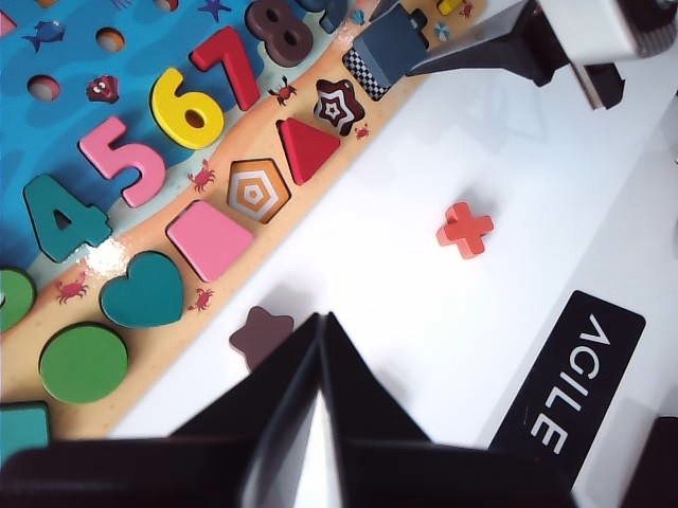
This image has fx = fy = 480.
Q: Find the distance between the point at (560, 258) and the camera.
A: Approx. 13 inches
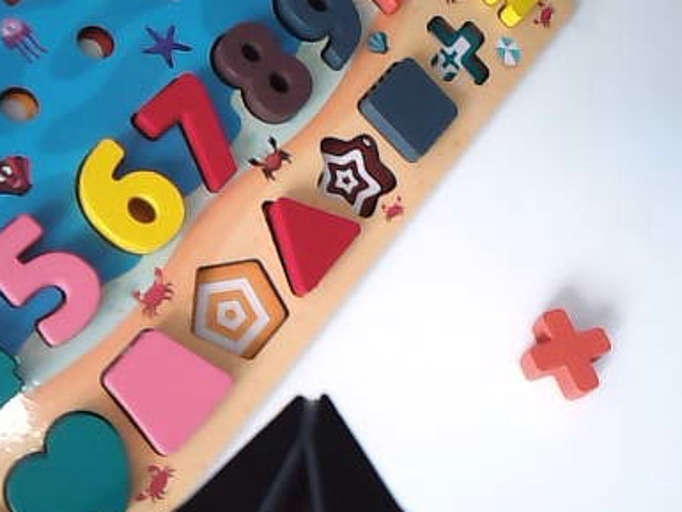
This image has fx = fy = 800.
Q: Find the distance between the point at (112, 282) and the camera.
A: Approx. 11 inches
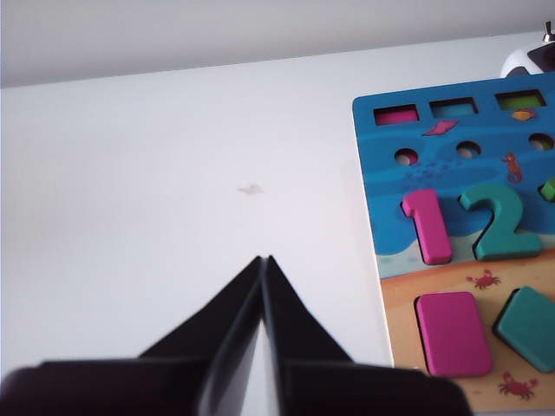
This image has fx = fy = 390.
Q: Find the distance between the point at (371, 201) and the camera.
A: Approx. 8 inches
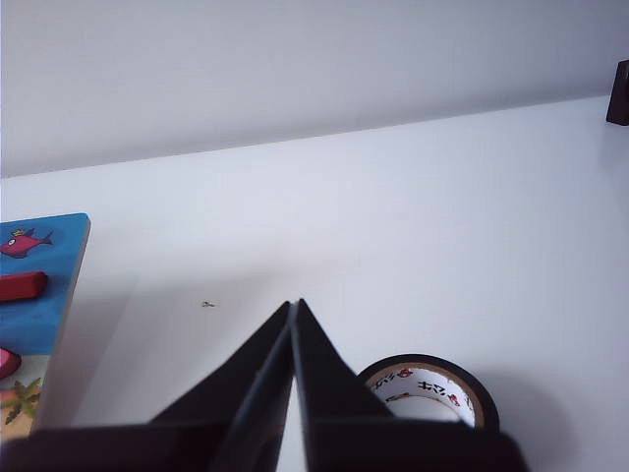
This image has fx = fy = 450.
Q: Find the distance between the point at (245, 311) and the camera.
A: Approx. 11 inches
